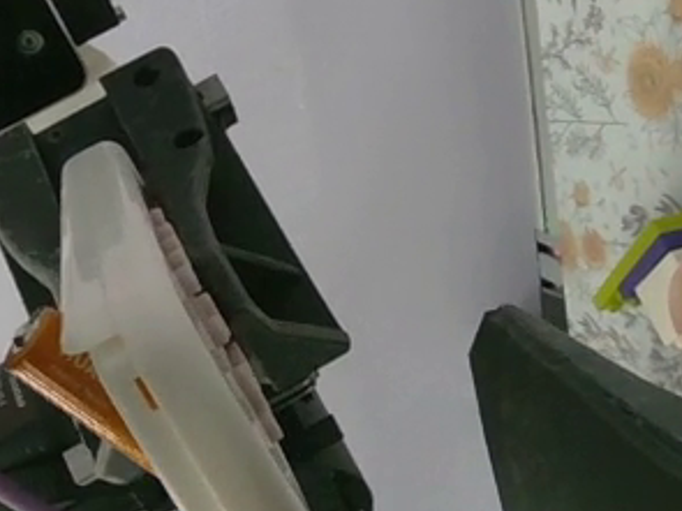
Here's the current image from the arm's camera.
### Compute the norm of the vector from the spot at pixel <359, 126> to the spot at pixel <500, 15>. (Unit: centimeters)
~14.5cm

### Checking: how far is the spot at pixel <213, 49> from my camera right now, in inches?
~28.7in

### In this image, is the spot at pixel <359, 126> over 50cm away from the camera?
yes

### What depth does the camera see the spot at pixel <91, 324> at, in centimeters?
~12.0cm

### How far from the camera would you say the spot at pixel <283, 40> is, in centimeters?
~74.7cm

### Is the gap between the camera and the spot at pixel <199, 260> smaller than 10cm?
no

